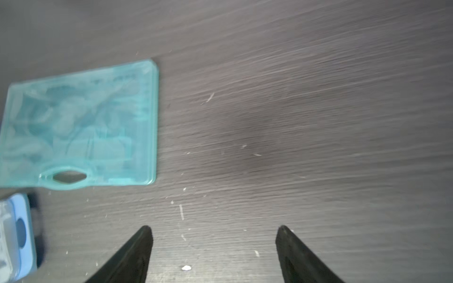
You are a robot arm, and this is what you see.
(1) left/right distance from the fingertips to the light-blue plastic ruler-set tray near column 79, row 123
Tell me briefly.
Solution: 21.9 cm to the left.
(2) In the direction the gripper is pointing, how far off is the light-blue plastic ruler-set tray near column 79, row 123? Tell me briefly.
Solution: Close to 16.9 cm.
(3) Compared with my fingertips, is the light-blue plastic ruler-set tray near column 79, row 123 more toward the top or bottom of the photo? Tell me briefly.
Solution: The light-blue plastic ruler-set tray near column 79, row 123 is nearer the top of the photo than the fingertips.
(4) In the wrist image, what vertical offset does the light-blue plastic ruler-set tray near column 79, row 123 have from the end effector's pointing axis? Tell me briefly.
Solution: Approximately 0.3 cm up.
